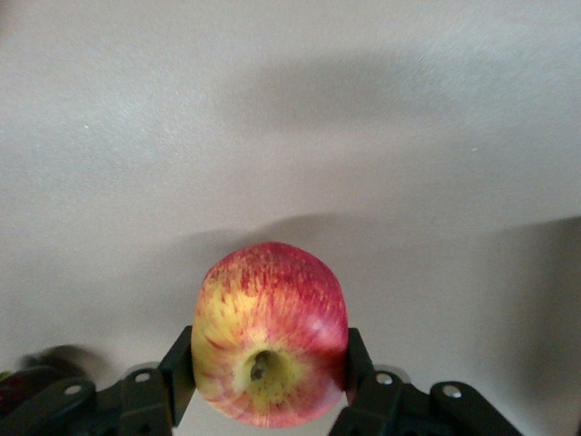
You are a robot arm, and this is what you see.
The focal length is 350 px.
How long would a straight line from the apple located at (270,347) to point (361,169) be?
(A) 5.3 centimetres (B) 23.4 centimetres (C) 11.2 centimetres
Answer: C
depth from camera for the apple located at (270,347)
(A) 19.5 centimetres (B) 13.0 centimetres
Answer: B
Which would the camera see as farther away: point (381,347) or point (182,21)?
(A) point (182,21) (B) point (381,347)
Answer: B
